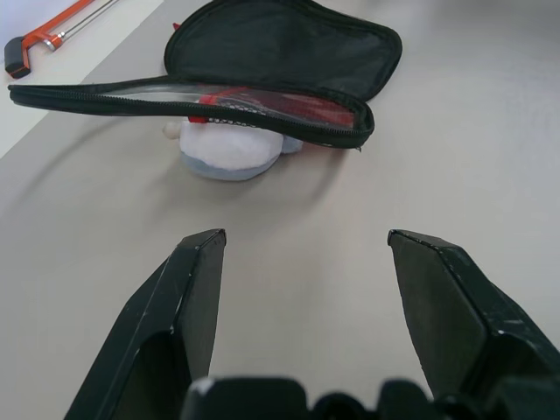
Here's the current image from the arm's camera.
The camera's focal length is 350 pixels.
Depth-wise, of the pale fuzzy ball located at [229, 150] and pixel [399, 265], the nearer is pixel [399, 265].
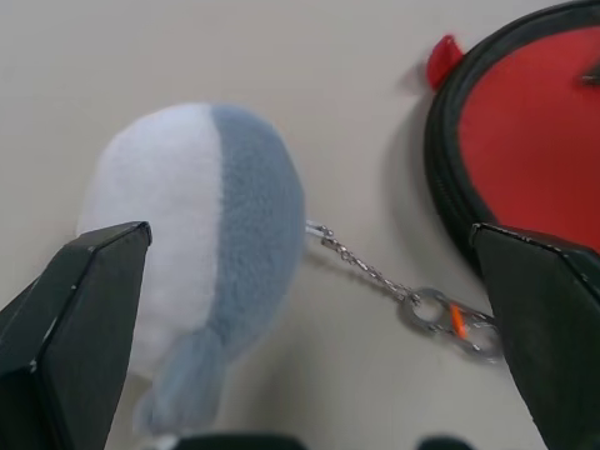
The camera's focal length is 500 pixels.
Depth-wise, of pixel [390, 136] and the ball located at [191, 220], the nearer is the ball located at [191, 220].
